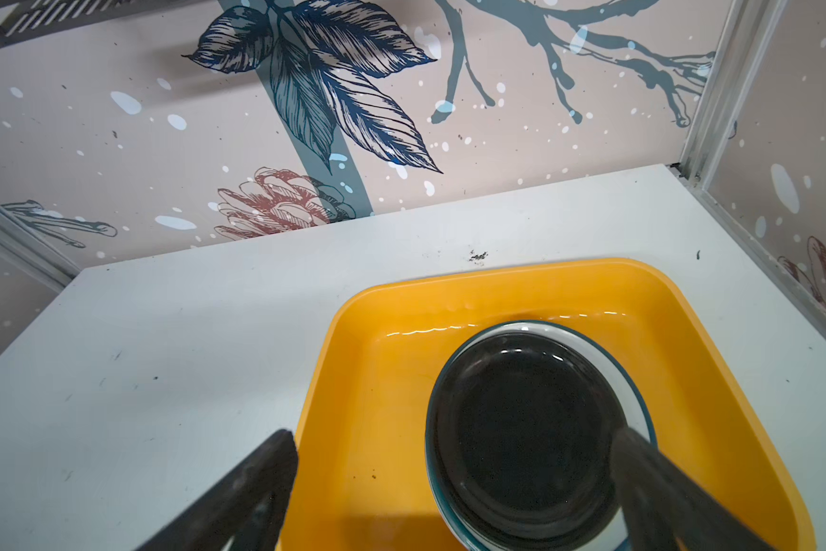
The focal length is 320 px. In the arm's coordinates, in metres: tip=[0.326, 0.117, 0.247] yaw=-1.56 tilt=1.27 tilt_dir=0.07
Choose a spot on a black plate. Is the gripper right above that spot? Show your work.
Black plate: pixel (524, 409)
Going straight down, the gripper lands at: (505, 542)
Offset right in the image ~ 0.026 m
Offset up in the image ~ 0.082 m
Image right, in the arm's axes = (cos(yaw), sin(yaw)) = (cos(-1.56), sin(-1.56)) = (0.011, -1.000)
Image up, in the arm's axes = (-sin(yaw), cos(yaw)) = (1.000, 0.011)
Move = offset right * image right + offset up * image up = 0.026 * (0.011, -1.000) + 0.082 * (1.000, 0.011) = (0.082, -0.025) m
Target = tip + move = (0.326, 0.117) + (0.082, -0.025) = (0.408, 0.092) m
Length of the move = sqrt(0.082**2 + (-0.025)**2) = 0.086 m
Lined up (within 0.02 m)? 0.086 >= 0.02, so no
